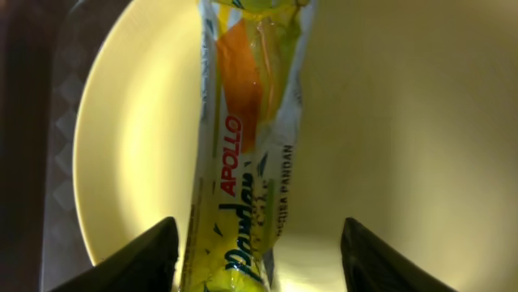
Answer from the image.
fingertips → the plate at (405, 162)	2.8 in
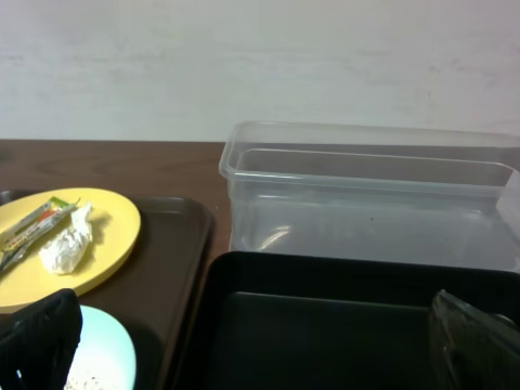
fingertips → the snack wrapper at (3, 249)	13.3 in
